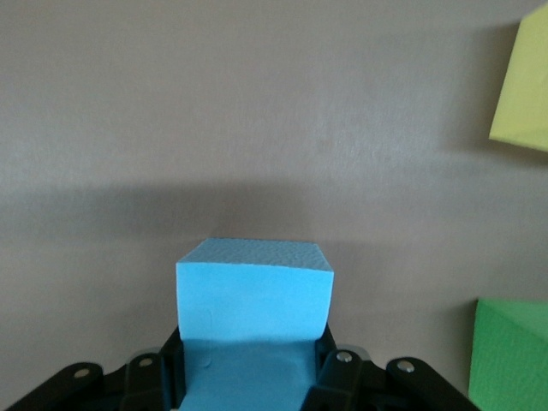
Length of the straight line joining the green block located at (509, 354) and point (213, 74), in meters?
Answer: 0.204
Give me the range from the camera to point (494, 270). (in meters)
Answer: 0.182
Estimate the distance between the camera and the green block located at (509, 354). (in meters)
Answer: 0.161
